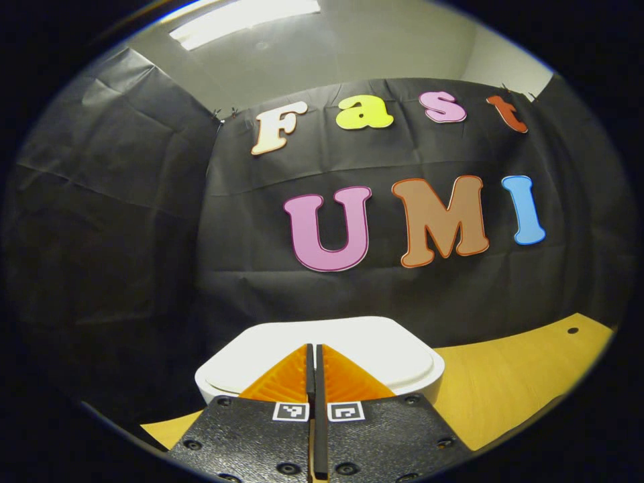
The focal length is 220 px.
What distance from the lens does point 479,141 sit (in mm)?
521

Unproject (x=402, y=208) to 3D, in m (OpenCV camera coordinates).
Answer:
(0.253, -0.115, 0.622)

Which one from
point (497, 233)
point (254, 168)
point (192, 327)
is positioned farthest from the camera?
point (254, 168)

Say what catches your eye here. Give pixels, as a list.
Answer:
- bin lid (357, 345)

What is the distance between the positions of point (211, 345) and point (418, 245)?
94.3 centimetres

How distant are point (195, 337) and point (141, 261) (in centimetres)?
42.3

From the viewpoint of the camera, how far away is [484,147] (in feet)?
1.689

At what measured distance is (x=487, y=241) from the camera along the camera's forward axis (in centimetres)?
53.7

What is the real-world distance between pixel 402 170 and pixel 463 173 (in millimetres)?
214

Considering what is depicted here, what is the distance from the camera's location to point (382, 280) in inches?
25.51

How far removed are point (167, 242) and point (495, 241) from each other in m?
1.101

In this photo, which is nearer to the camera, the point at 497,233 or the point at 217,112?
the point at 497,233

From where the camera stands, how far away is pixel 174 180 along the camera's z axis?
2.022 ft

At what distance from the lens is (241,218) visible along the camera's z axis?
2.632 ft

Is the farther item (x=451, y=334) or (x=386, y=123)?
(x=386, y=123)

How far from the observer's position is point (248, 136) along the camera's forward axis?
0.833 metres

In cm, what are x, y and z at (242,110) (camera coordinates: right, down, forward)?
(-42.1, -80.3, 87.7)

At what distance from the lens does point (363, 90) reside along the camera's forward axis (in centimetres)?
70.1
